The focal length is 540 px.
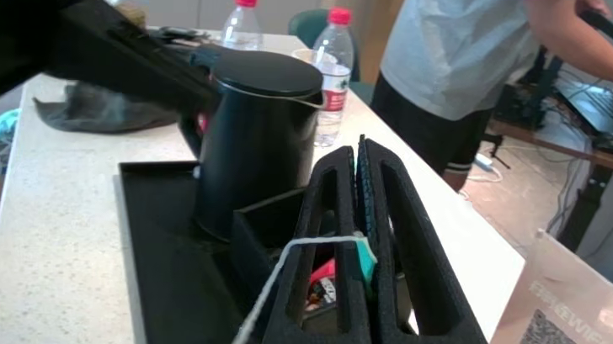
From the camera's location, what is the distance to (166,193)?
68.2cm

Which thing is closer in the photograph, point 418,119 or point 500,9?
point 500,9

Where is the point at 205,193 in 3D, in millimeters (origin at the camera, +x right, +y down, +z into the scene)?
(-112, 24, 609)

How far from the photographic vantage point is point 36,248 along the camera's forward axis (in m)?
0.564

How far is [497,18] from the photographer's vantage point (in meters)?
1.164

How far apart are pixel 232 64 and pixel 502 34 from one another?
80.2 cm

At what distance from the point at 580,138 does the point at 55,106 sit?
3.500 ft

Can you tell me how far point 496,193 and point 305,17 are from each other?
4.858 ft

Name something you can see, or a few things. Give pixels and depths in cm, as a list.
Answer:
- kettle (255,139): 55.5 cm

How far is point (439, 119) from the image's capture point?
1286mm

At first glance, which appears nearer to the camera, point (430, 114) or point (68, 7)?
point (68, 7)

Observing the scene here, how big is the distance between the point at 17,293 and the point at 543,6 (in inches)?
38.85

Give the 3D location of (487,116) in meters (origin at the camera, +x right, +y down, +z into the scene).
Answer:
(0.447, -0.137, 1.340)

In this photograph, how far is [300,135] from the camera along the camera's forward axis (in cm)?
56.9

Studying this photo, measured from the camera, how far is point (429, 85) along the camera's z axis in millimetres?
1249

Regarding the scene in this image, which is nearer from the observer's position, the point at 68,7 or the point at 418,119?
the point at 68,7

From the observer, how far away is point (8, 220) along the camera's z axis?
1.961 ft

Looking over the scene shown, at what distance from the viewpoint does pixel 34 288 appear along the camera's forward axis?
515 millimetres
